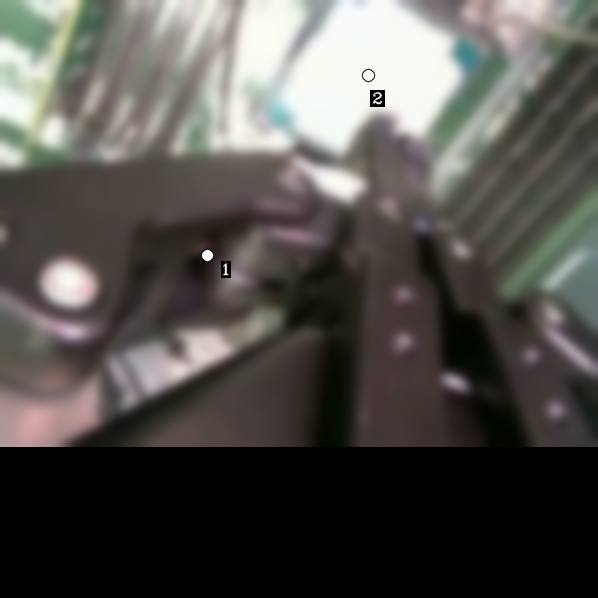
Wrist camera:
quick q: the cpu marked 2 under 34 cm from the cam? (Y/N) Y
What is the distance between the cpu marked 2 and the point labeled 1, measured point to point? ~10.0 cm
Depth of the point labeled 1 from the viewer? ~11.0 cm
